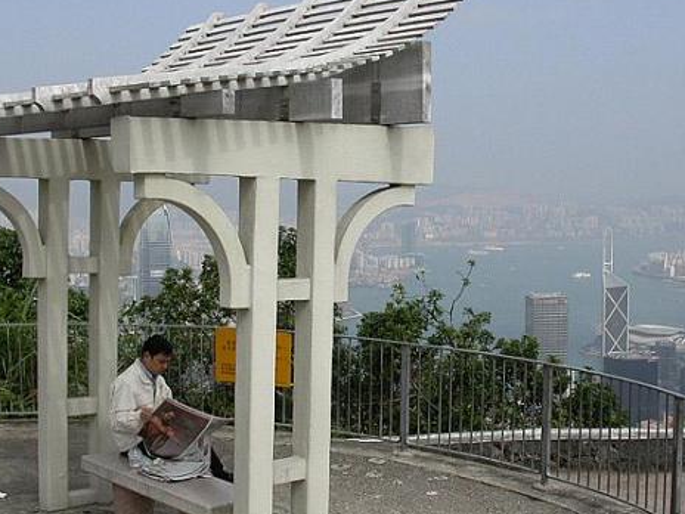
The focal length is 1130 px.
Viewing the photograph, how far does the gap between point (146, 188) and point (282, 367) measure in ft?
9.89

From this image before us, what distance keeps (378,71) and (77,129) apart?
2.52 meters

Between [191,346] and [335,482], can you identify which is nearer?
[335,482]

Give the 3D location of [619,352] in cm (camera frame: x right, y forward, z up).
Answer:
(692, 2805, -238)

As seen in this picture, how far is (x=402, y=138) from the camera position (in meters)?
6.76

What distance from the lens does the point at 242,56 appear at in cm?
738

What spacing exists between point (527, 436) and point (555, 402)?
82 centimetres

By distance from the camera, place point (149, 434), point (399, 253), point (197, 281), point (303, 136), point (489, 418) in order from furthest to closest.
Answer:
1. point (399, 253)
2. point (197, 281)
3. point (489, 418)
4. point (149, 434)
5. point (303, 136)

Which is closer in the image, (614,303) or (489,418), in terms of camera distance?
(489,418)

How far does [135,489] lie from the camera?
7407 mm

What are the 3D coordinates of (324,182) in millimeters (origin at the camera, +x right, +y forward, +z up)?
(-106, 6458, 427)

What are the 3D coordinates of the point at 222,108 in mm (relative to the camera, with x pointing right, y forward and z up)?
(-630, 5907, 777)

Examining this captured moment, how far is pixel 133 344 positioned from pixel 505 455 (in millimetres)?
5345

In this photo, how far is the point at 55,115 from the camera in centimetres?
794

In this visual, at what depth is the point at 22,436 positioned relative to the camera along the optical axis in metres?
11.0

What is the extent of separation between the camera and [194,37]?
8.93 meters

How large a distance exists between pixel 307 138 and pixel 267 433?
169 centimetres

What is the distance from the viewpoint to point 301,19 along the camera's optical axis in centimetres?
767

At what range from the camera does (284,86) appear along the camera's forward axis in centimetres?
631

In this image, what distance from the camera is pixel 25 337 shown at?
43.3ft

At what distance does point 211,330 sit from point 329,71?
21.6ft

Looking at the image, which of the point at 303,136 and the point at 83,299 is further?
the point at 83,299

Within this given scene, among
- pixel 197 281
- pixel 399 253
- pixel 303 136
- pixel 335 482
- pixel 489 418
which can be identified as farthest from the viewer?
pixel 399 253
